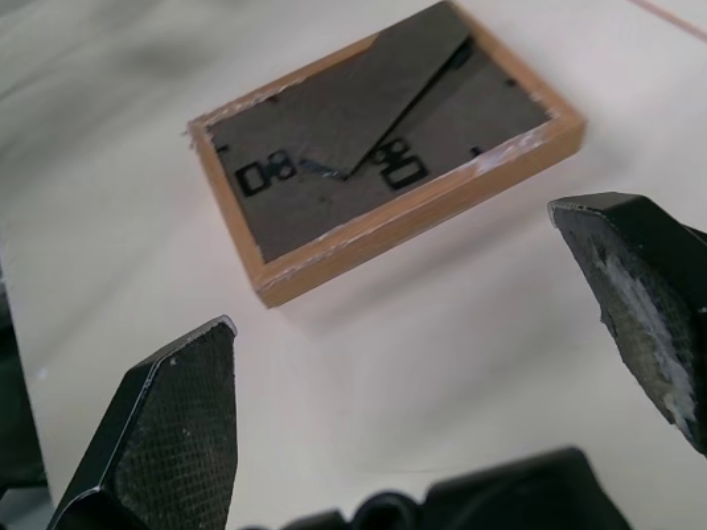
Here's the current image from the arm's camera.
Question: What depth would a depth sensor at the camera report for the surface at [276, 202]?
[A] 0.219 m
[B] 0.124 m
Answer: A

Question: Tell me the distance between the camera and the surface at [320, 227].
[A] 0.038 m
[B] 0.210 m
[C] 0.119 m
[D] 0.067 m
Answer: B

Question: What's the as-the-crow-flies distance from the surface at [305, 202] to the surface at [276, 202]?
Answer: 0.013 m

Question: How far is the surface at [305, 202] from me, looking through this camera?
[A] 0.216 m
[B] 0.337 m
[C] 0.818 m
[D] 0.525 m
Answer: A

